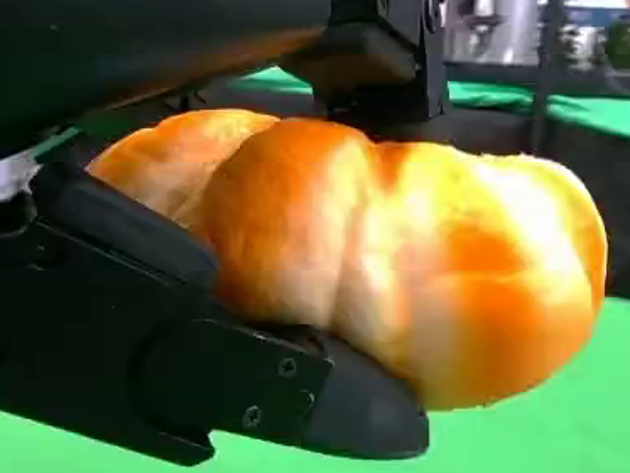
### Find the distance between the spot at <450, 434> and the spot at <543, 81>.
a. 42.3 cm b. 135.2 cm c. 75.6 cm d. 241.8 cm
c

### Find the distance between the spot at <610, 370> and the spot at <607, 392>.
a. 5.5 cm b. 2.8 cm c. 0.7 cm d. 1.4 cm
b

### Find the distance between the spot at <605, 436> and the spot at <532, 97>.
a. 8.4 cm b. 74.1 cm c. 17.3 cm d. 35.8 cm
b

### Is the distance from the camera to the spot at <610, 370> greater than the distance to the spot at <605, 436>?
a. No b. Yes
b

### How far into the scene is the spot at <607, 392>, counting from the camera?
a. 49.8 cm b. 34.1 cm
b

### Camera-to-spot at <543, 81> range?
a. 93.6 cm b. 59.0 cm c. 23.4 cm d. 37.2 cm
a

### Guess how far the spot at <532, 97> is from the lens.
a. 181.8 cm b. 346.2 cm c. 95.5 cm
c

